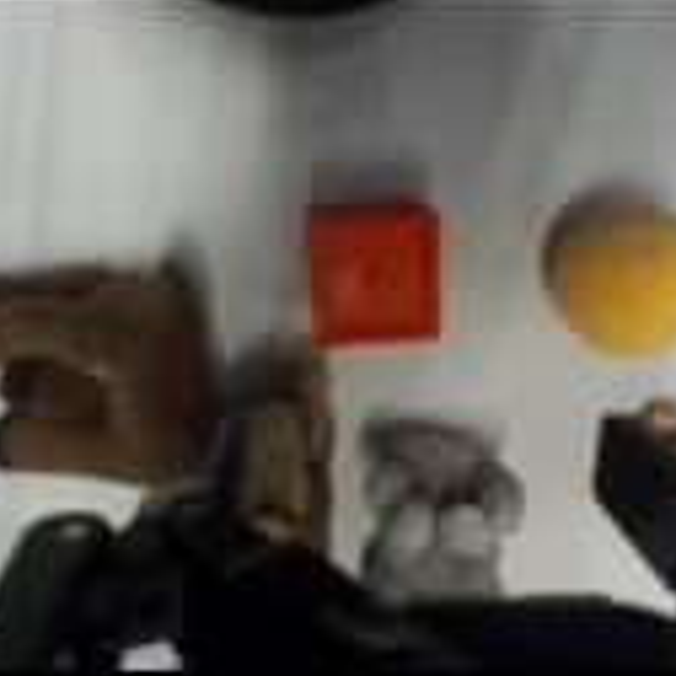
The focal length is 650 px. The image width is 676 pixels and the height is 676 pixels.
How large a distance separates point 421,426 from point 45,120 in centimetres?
24.8

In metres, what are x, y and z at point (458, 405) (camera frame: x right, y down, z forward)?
(0.066, 0.037, 0.360)

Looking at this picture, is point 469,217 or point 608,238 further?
point 469,217

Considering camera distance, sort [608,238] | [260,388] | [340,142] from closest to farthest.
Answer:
[608,238] → [340,142] → [260,388]

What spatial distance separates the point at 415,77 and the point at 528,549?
0.900ft

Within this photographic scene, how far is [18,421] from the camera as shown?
332 mm

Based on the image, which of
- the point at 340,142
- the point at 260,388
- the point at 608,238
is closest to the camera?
the point at 608,238

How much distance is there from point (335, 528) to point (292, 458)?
10.3cm

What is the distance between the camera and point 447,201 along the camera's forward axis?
325mm

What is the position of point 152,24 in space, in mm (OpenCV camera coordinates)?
(-85, -144, 295)

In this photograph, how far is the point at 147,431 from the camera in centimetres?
30.7

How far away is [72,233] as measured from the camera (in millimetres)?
323

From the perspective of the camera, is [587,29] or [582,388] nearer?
[587,29]

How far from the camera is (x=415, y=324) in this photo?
0.291 meters

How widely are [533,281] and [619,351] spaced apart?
2.29 inches

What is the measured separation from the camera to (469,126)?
1.031 feet

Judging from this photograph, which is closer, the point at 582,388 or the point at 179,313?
the point at 179,313

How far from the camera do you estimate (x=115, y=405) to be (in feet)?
1.005

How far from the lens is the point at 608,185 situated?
0.326m

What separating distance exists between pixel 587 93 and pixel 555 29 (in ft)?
0.109

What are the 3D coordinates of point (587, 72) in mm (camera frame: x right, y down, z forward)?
(116, -125, 309)

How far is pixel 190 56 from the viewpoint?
30.0cm

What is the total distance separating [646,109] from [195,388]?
0.254 metres
